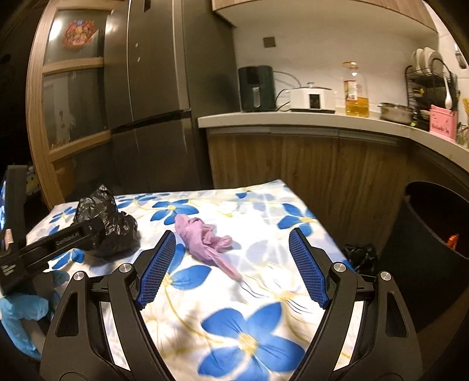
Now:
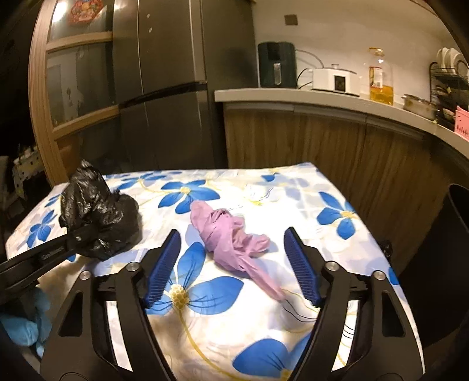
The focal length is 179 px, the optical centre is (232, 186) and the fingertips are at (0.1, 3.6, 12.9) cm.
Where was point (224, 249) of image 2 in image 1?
[195, 242]
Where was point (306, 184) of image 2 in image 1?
[272, 198]
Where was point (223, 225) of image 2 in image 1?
[194, 227]
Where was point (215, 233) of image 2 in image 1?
[189, 232]
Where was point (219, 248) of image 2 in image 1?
[192, 242]
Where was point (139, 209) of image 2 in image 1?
[135, 222]
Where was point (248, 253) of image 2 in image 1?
[216, 249]
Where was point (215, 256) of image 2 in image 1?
[190, 250]
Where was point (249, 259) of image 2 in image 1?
[216, 252]
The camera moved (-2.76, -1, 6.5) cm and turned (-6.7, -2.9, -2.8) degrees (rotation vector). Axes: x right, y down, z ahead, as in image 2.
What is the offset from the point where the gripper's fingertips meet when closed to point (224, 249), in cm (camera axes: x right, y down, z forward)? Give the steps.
Same point in image 1: (195, 242)
Lens distortion: small
Corrected for the turn = (195, 242) rotated by (6.7, 2.9, 2.8) degrees = (203, 218)
Parallax in y = 218 - 249 = -31 px
Pixels from centre = 218 - 186 = 32 px
Depth = (focal length * move down - pixels from centre * move ahead) / parallax = (179 * (-1) - 32 * 6.5) / (-31) = (-179 - 208) / (-31) = -387 / (-31) = 12.5 cm
Right of the camera ≈ -0.6 cm
Down from the camera ≈ 4.6 cm
From the fingertips = (right, down, depth) - fingertips = (-0.6, 4.6, 12.5) - (0.1, 3.6, 12.9) = (-0.7, 1.0, -0.4) cm
Would the fingertips close on that exact spot? yes
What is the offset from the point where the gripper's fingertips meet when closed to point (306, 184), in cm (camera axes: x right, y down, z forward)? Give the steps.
Same point in image 1: (272, 198)
Lens distortion: too large to triangulate
Depth ≈ 29.2 cm
Right of the camera ≈ 12.9 cm
Down from the camera ≈ -0.2 cm
From the fingertips = (right, down, depth) - fingertips = (12.9, -0.2, 29.2) - (0.1, 3.6, 12.9) = (12.8, -3.8, 16.3) cm
Would the fingertips close on that exact spot? no
